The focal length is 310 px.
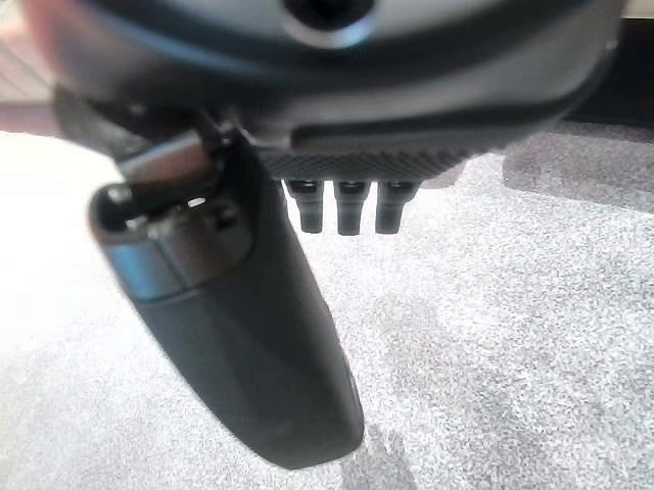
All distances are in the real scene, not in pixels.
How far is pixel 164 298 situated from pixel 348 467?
478 mm

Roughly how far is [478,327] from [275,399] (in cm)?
44.5

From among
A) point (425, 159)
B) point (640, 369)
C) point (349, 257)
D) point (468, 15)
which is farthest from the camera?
point (349, 257)

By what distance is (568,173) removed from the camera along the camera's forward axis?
499 millimetres

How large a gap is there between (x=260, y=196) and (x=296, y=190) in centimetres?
9.4

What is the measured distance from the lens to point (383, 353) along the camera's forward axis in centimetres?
48.4

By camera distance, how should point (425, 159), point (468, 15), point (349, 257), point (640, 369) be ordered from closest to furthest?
point (468, 15)
point (425, 159)
point (640, 369)
point (349, 257)

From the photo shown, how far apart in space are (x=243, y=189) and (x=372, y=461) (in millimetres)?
482

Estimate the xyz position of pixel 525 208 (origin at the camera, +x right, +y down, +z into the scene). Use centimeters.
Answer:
(32.4, -7.4, 49.9)

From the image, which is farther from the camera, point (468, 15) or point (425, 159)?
point (425, 159)

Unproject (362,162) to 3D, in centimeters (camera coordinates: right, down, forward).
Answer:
(0.9, -2.4, 7.9)

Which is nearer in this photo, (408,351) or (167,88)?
(167,88)

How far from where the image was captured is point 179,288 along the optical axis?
2.47 inches

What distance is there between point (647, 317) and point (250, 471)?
1.937ft

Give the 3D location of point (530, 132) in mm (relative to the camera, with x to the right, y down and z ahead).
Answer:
(48, -28, 72)

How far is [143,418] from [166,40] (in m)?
0.709

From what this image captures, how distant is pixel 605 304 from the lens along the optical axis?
1.344ft

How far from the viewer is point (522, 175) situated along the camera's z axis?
20.70 inches

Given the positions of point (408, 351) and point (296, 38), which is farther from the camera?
point (408, 351)

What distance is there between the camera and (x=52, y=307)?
2.606 ft

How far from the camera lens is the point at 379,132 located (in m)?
0.062

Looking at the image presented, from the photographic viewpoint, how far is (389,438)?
0.434m

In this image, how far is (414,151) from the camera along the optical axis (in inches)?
2.75
